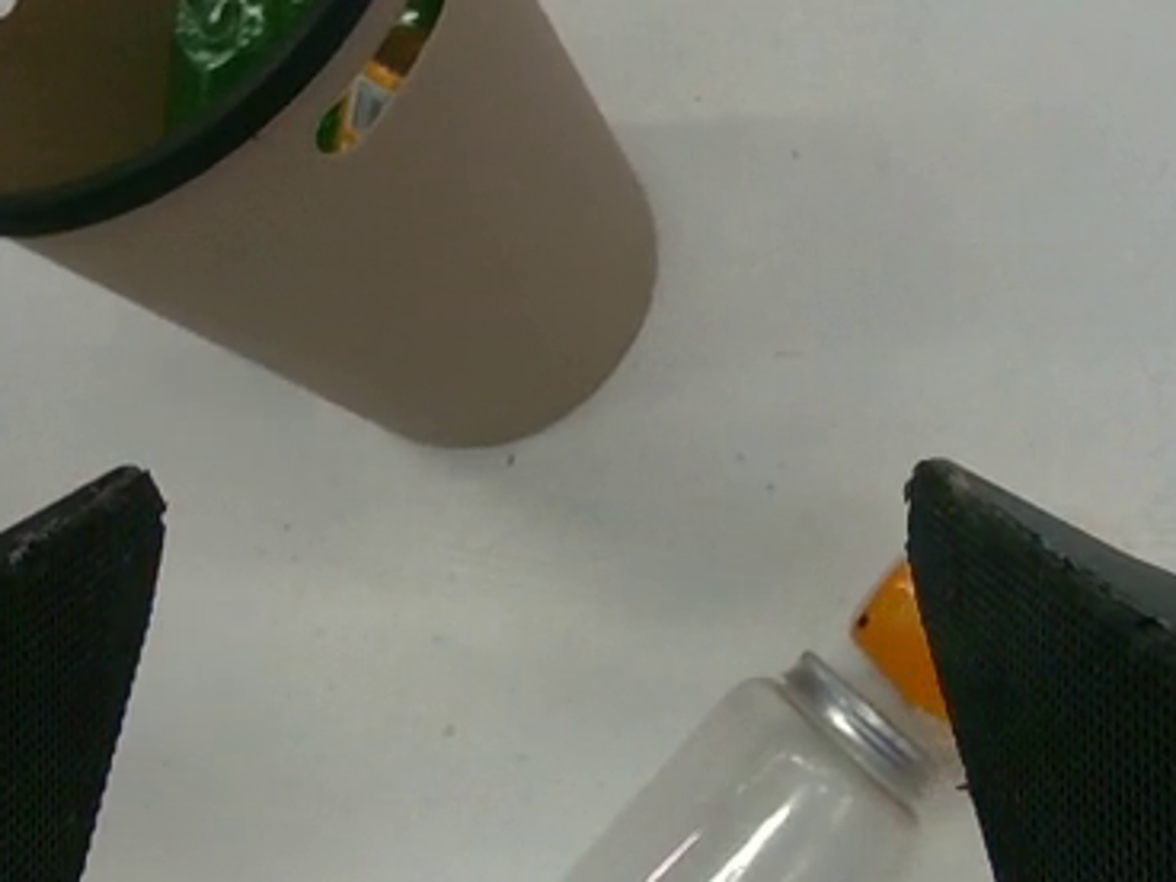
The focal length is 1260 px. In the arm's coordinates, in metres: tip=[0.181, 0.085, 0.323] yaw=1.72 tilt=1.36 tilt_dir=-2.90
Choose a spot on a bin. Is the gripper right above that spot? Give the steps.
Bin: at (426, 263)
Where the gripper would land: (946, 759)
Error right in the image: about -0.116 m
Error up in the image: about 0.137 m
Image right, in the arm's axes = (cos(yaw), sin(yaw)) = (cos(1.72), sin(1.72)) = (-0.149, 0.989)
Image up, in the arm's axes = (-sin(yaw), cos(yaw)) = (-0.989, -0.149)
Move = error right * image right + error up * image up = -0.116 * (-0.149, 0.989) + 0.137 * (-0.989, -0.149) = (-0.118, -0.135) m
Target = tip + move = (0.181, 0.085) + (-0.118, -0.135) = (0.063, -0.050) m
Length of the move = sqrt((-0.118)^2 + (-0.135)^2) = 0.179 m
Lined up (within 0.02 m)? 0.179 >= 0.02, so no
